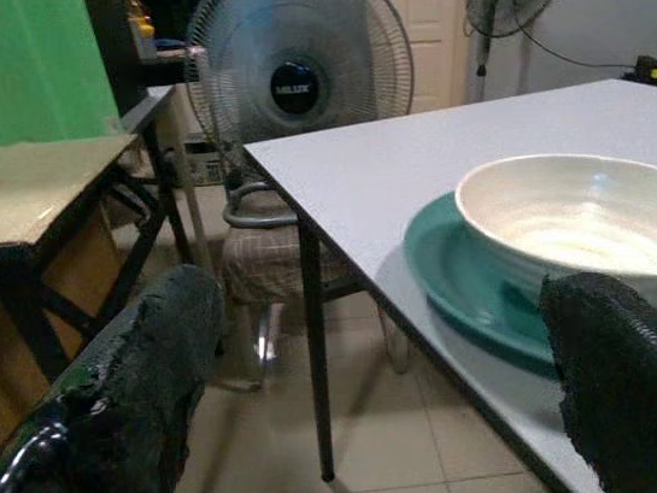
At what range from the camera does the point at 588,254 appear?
28.2 centimetres

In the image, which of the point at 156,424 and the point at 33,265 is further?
the point at 33,265

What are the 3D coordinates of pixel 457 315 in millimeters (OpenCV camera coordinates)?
(69, 37, 259)

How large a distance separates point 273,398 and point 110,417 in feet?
3.526

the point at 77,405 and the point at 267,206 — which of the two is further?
the point at 267,206

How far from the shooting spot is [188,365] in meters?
0.083

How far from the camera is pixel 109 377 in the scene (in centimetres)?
6.4

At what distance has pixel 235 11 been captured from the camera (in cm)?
89.4

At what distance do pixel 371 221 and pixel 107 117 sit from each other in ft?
1.614

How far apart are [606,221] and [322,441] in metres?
0.711

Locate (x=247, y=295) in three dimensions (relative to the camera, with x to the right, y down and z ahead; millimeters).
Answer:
(-160, 98, 980)

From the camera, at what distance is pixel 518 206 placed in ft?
1.023

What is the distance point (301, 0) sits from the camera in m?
0.884

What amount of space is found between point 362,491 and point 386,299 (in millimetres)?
704

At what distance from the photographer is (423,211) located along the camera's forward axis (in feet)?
1.166

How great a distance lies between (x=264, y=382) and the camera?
1127 mm

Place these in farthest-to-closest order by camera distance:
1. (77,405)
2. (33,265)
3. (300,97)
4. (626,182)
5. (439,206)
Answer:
(300,97)
(33,265)
(439,206)
(626,182)
(77,405)

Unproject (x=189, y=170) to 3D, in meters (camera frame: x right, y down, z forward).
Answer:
(-0.306, -0.168, 1.100)

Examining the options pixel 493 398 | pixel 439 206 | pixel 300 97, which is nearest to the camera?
pixel 493 398

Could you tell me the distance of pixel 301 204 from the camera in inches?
18.28

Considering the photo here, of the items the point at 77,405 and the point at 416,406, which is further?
the point at 416,406

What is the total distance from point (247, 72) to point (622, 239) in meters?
0.780

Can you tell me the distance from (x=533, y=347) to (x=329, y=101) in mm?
759
